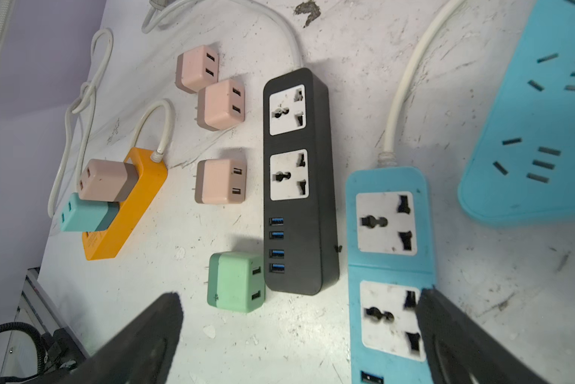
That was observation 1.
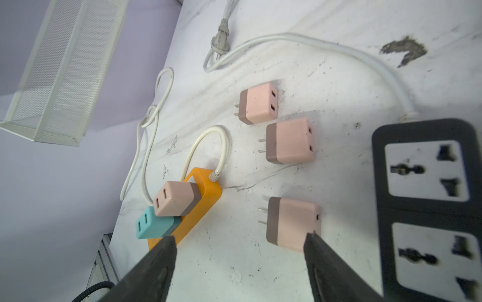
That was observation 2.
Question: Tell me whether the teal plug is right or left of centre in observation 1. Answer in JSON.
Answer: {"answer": "left"}

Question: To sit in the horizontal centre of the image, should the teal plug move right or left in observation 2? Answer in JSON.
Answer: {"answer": "right"}

